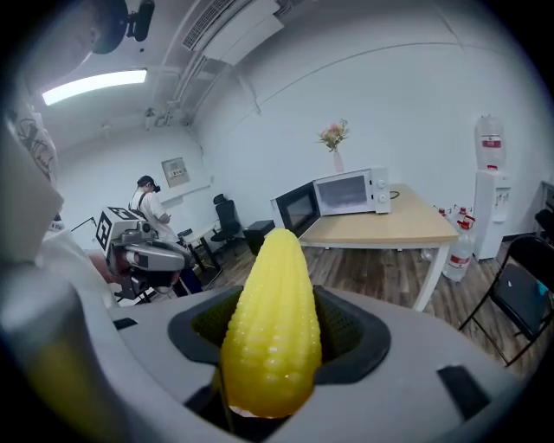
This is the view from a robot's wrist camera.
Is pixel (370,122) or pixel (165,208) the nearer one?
Pixel (370,122).

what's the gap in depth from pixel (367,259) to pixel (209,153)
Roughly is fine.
109 centimeters.

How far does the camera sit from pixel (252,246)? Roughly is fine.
211 centimeters.

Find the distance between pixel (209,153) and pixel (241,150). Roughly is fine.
101 centimeters.

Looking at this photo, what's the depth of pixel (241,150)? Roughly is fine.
192 centimeters.

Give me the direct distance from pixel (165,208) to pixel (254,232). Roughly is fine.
177 centimeters.

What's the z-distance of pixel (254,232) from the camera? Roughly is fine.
195 centimeters.

